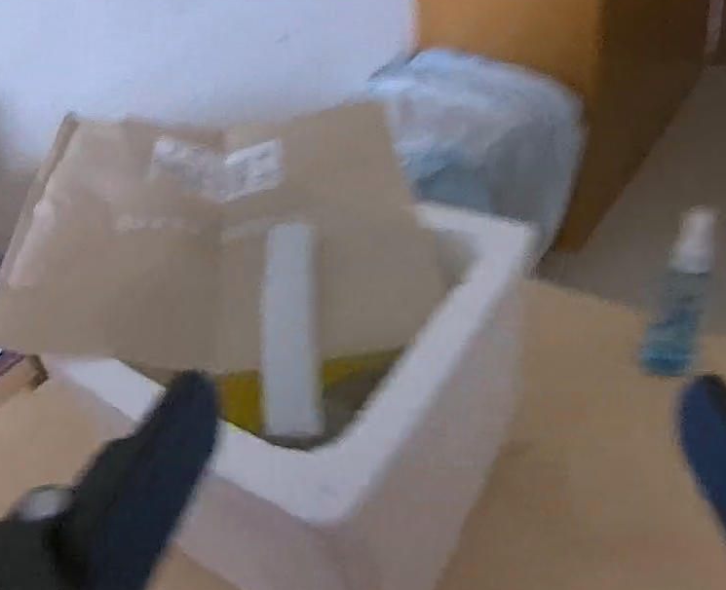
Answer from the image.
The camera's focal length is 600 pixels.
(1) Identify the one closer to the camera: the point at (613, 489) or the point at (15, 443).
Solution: the point at (613, 489)
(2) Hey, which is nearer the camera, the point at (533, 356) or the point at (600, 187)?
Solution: the point at (533, 356)
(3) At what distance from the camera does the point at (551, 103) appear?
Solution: 55.3 inches
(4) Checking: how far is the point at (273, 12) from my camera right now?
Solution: 49.5 inches
